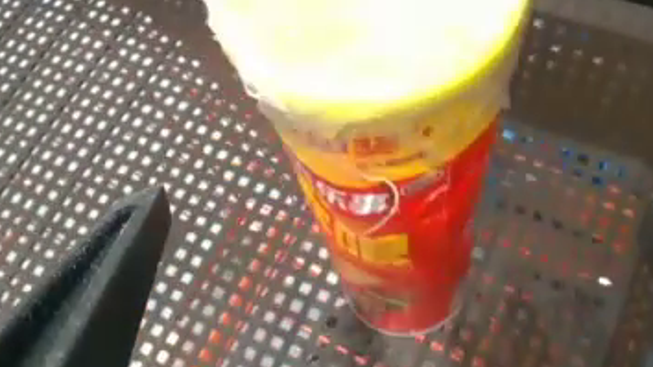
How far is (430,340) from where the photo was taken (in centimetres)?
29.2

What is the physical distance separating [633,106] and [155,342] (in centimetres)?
26.9

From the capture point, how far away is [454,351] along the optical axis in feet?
0.945

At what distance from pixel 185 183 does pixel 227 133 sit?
0.038 m

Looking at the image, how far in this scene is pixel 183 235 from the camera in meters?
0.341

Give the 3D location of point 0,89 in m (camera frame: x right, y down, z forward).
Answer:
(-0.204, -0.058, 0.396)

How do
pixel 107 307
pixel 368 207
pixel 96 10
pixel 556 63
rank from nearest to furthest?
pixel 107 307
pixel 368 207
pixel 556 63
pixel 96 10

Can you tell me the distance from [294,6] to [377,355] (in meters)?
0.213

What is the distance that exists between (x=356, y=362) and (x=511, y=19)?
0.216 meters

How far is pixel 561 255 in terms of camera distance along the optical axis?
0.972 feet

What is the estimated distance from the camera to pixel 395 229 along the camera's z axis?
0.542ft

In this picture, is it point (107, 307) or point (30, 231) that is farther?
point (30, 231)

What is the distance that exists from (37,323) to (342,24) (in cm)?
7.5

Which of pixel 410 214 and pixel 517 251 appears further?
pixel 517 251

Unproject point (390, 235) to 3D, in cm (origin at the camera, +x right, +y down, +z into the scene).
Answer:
(1.8, 1.5, 16.8)

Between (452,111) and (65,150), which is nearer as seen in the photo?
(452,111)

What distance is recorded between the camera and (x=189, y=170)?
0.356 metres

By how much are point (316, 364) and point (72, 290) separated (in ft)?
0.714

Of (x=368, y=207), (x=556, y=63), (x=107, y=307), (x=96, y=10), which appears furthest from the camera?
(x=96, y=10)

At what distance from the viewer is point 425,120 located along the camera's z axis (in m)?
0.121

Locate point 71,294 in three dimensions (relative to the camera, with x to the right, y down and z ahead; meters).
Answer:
(-0.040, 0.018, 0.096)

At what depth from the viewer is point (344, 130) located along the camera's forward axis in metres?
0.121

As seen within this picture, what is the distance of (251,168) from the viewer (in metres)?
0.350
